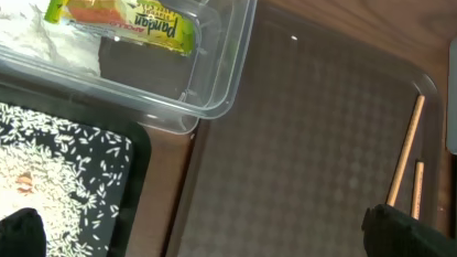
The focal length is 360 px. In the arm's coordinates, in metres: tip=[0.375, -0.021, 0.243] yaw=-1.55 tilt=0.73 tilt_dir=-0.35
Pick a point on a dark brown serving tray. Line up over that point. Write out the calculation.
Dark brown serving tray: pixel (293, 163)
Going straight down, the gripper lands at: (113, 191)
Offset right in the picture ~ 0.187 m
Offset up in the picture ~ 0.029 m
Picture right, in the arm's axes = (cos(yaw), sin(yaw)) = (cos(-1.55), sin(-1.55)) = (0.021, -1.000)
Picture up, in the arm's axes = (-sin(yaw), cos(yaw)) = (1.000, 0.021)
Move = offset right * picture right + offset up * picture up = 0.187 * (0.021, -1.000) + 0.029 * (1.000, 0.021) = (0.033, -0.186) m
Goal = tip + move = (0.375, -0.021) + (0.033, -0.186) = (0.408, -0.207) m
Length of the move = sqrt(0.033**2 + (-0.186)**2) = 0.189 m
Lined up to begin with (within 0.02 m)? 0.189 >= 0.02, so no
